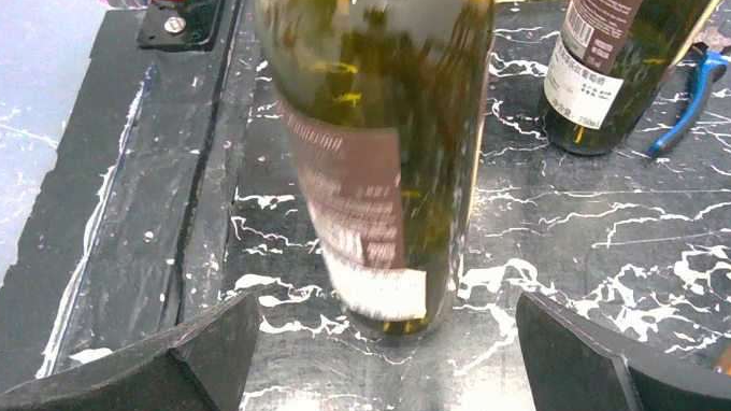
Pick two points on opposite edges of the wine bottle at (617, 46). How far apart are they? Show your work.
Actual span ≈ 6.9 cm
Endpoints: (566, 12), (663, 77)
Span in the image = sqrt((663 - 566)^2 + (77 - 12)^2) = 117 px
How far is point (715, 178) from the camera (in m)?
0.341
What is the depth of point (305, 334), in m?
0.303
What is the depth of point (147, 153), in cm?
37.5
